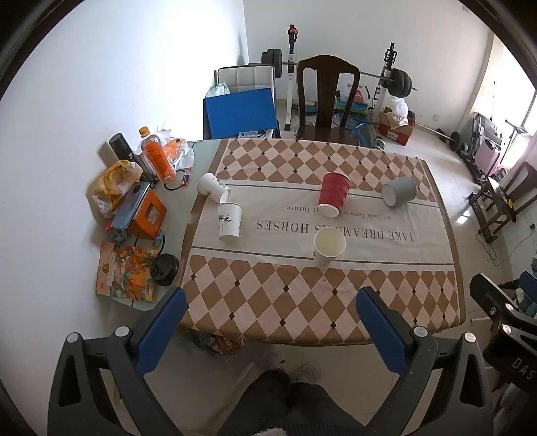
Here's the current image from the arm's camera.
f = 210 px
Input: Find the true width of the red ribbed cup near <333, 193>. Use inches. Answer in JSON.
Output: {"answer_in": 2.9}
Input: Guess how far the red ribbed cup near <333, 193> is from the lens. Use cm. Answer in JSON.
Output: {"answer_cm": 53.5}
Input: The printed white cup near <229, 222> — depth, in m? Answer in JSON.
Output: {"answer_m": 0.512}
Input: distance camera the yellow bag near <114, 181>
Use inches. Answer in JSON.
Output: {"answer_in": 18.5}
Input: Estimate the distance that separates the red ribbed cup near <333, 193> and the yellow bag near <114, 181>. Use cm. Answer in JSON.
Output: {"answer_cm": 63.8}
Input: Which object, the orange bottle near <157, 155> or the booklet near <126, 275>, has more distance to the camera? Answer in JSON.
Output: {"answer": "orange bottle"}
